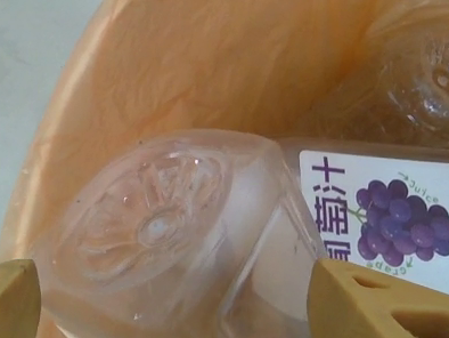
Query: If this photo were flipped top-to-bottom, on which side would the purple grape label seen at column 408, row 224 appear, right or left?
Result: right
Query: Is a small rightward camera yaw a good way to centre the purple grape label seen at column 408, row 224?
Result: yes
